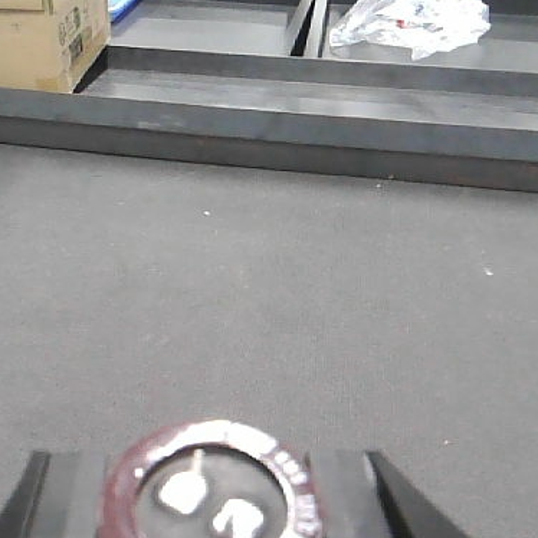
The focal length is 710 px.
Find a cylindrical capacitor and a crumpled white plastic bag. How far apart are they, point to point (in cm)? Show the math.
Cylindrical capacitor: at (213, 528), depth ≈ 8.8 cm
Crumpled white plastic bag: at (415, 17), depth ≈ 142.7 cm
Offset across the image ≈ 74.8 cm
Depth offset = 142.7 − 8.8 = 133.9 cm
Total distance = √(offset across the image² + depth offset²) = √(74.8² + 133.9²) = 153.4 cm
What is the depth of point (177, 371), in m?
0.61
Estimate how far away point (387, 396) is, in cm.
59.0
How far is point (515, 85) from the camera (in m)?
1.06
